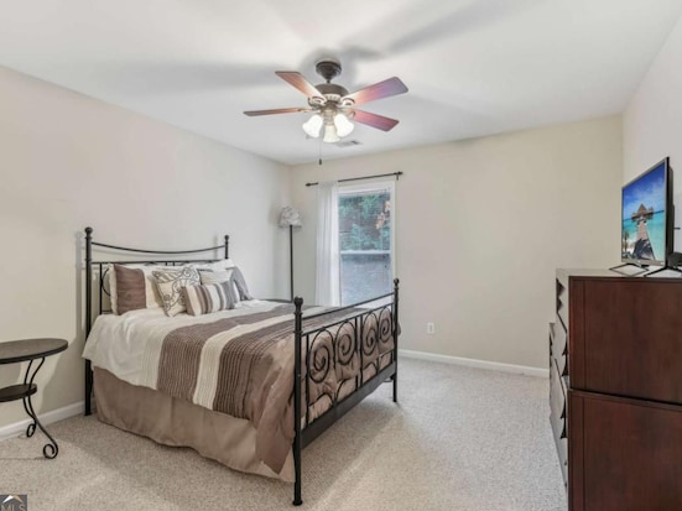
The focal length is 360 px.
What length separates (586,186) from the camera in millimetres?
3308

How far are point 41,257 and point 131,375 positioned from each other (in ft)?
3.62

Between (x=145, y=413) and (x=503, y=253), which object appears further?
(x=503, y=253)

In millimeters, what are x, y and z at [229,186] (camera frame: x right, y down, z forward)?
(-1274, -793, 4135)

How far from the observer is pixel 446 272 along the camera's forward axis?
4.00 m

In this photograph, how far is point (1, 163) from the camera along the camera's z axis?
7.90 ft

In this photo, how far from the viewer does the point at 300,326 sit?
6.01 feet

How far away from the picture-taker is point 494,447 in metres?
2.29

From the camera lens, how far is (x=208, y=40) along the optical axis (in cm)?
210

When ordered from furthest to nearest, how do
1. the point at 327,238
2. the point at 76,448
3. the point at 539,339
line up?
the point at 327,238
the point at 539,339
the point at 76,448

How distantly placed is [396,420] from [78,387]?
8.07 feet

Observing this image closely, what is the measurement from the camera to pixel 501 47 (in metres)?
2.16

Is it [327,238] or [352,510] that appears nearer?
[352,510]

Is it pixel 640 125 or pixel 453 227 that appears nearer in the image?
pixel 640 125

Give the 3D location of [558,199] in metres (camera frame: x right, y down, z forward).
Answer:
(2.09, -0.53, 3.43)

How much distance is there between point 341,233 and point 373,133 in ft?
4.82

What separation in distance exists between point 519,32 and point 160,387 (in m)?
2.97

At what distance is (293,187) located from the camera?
16.6ft

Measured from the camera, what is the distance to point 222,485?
1928 millimetres

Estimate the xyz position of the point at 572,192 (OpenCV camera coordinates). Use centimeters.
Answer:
(218, -59, 337)

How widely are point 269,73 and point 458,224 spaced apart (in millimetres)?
2472

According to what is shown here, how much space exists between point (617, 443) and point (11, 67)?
401 centimetres

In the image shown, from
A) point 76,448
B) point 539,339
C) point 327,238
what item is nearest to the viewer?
point 76,448
